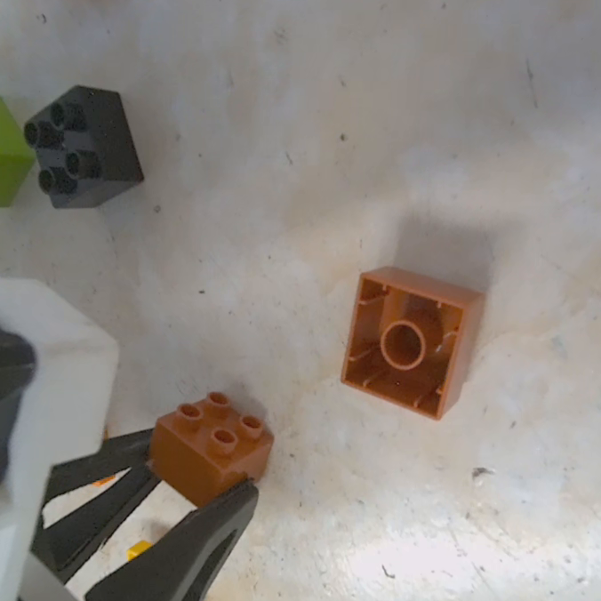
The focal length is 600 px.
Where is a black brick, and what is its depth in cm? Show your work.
Pixel: (87, 146)
Opposite edges: (36, 161), (131, 132)
Size in the image = sqrt((131 - 36)**2 + (161 - 132)**2) = 99 px
True size ~ 3.7 cm
Depth = focal length * true size / size in the image = 600 * 3.7 / 99 = 22.4 cm
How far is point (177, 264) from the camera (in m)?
0.225
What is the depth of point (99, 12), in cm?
21.6
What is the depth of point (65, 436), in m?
0.112
